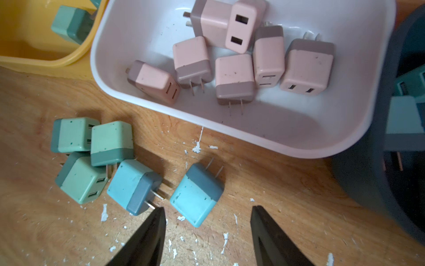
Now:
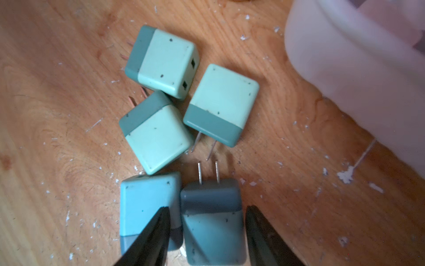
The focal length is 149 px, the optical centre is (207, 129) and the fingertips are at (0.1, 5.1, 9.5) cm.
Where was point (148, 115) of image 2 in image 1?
[69, 169]
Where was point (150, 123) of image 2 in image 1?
[71, 173]
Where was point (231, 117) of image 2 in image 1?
[112, 146]
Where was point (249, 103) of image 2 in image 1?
[118, 133]
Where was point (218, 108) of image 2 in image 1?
[103, 146]
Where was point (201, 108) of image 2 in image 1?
[96, 151]
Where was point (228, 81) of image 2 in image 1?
[103, 129]
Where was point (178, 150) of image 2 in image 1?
[92, 180]
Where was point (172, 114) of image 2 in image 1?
[83, 162]
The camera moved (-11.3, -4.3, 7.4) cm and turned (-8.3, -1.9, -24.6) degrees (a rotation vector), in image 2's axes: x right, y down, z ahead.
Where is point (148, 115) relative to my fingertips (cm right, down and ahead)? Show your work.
Same point in image 1: (69, 169)
Lens distortion: small
Without the rotation = (69, 169) rotated by (8.3, 1.9, 24.6) degrees = (78, 89)
Parallax in x = 78 − 148 = -70 px
Pixels from centre = 78 − 207 = -129 px
Depth = (focal length × move right − pixels from centre × move ahead) / parallax = (149 × (-11.3) − (-129) × 7.4) / (-70) = (-1683.7 − (-954.6)) / (-70) = -729.1 / (-70) = 10.4 cm
Right of the camera = (x − centre x) × depth / focal length = (148 − 207) × 10.4 / 149 = -4.1 cm
Down from the camera = (y − centre y) × depth / focal length = (115 − 129) × 10.4 / 149 = -1.0 cm
Offset = (right, down, depth) − fingertips = (-4.1, -1.0, 10.4) − (0.1, 5.1, 9.5) = (-4.2, -6.1, 0.9) cm
Between the fingers? no
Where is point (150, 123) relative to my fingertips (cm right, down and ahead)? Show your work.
Same point in image 1: (71, 173)
Lens distortion: small
Without the rotation = (71, 173) rotated by (8.3, 1.9, 24.6) degrees = (79, 93)
Parallax in x = 79 − 150 = -71 px
Pixels from centre = 79 − 207 = -128 px
Depth = (focal length × move right − pixels from centre × move ahead) / parallax = (149 × (-11.3) − (-128) × 7.4) / (-71) = (-1683.7 − (-947.2)) / (-71) = -736.5 / (-71) = 10.4 cm
Right of the camera = (x − centre x) × depth / focal length = (150 − 207) × 10.4 / 149 = -4.0 cm
Down from the camera = (y − centre y) × depth / focal length = (123 − 129) × 10.4 / 149 = -0.4 cm
Offset = (right, down, depth) − fingertips = (-4.0, -0.4, 10.4) − (0.1, 5.1, 9.5) = (-4.1, -5.5, 0.9) cm
Between the fingers? no
